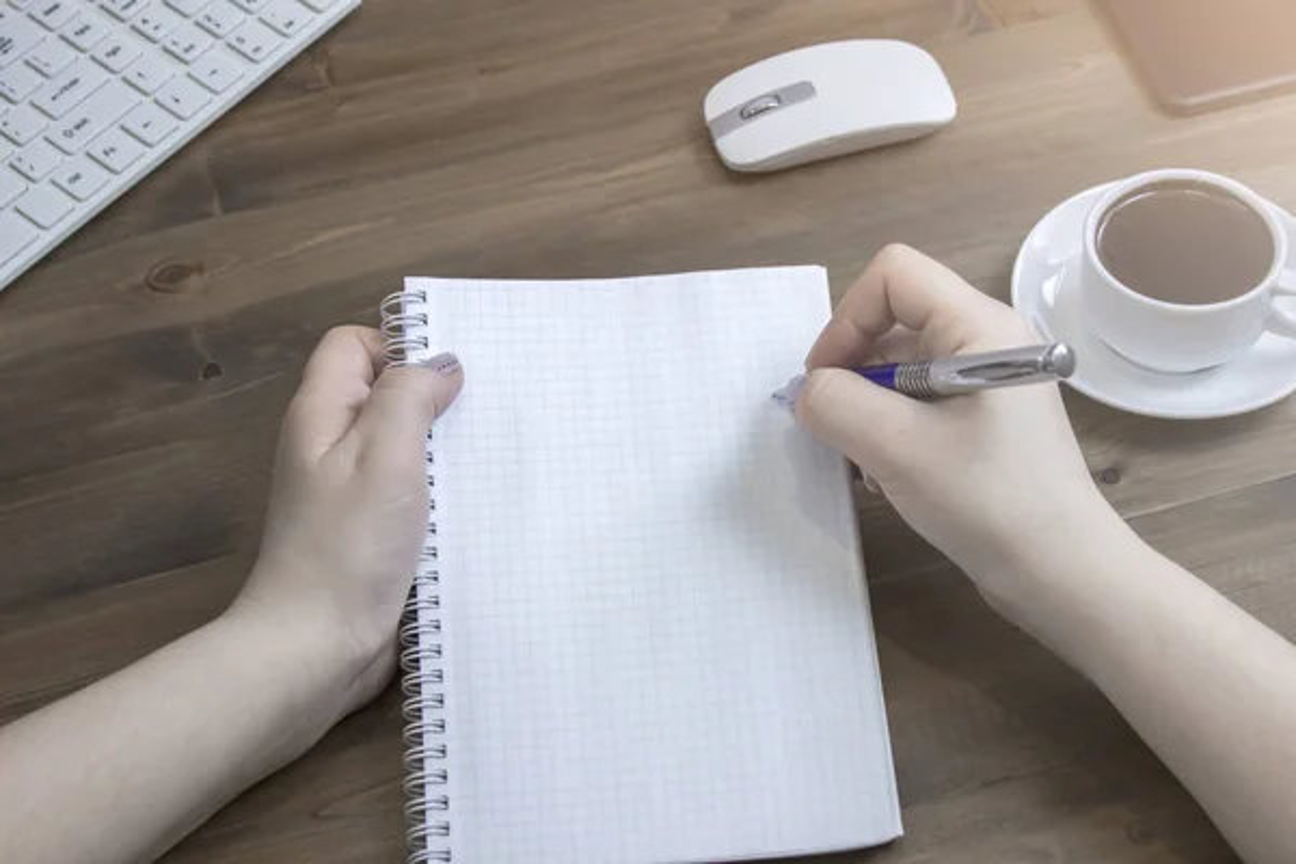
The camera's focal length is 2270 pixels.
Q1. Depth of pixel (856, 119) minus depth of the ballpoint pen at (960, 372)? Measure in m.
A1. 0.150 metres

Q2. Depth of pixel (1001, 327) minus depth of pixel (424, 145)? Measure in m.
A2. -0.137 metres

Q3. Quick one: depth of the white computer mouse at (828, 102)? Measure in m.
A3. 0.977 metres

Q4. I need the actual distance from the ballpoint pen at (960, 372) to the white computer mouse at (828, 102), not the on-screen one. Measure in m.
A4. 0.201 metres

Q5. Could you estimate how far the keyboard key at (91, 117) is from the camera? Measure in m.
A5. 0.992 metres

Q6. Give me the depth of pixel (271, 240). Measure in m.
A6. 0.976 metres

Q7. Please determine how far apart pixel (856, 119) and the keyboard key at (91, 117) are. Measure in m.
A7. 0.333 metres

